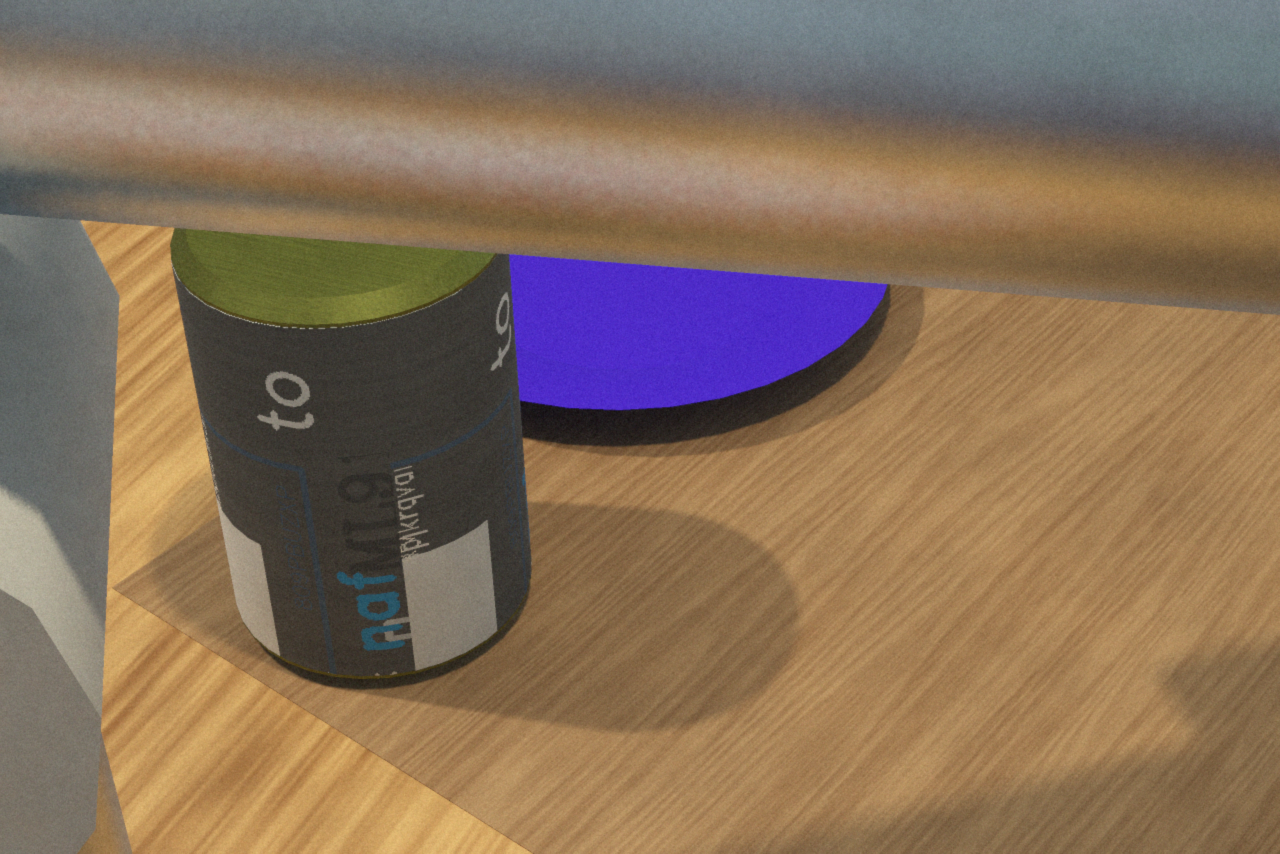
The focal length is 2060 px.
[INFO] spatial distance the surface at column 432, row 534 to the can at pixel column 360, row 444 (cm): 3.3
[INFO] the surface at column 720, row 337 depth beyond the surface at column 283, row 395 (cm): 15.8
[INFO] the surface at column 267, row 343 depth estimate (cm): 43.3
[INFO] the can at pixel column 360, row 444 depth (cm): 44.7
